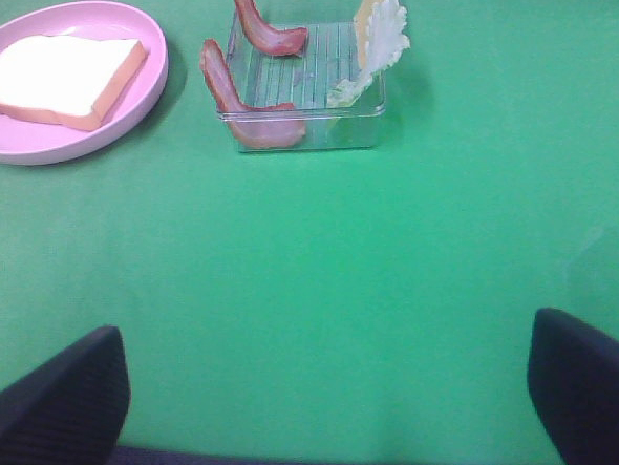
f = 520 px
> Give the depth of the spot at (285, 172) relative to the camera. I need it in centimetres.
42.6
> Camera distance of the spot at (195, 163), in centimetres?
44.1
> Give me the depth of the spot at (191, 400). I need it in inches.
13.1
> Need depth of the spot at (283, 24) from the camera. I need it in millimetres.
532
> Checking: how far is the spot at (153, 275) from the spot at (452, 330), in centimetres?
21.3
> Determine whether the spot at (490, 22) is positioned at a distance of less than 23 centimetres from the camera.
Nope.
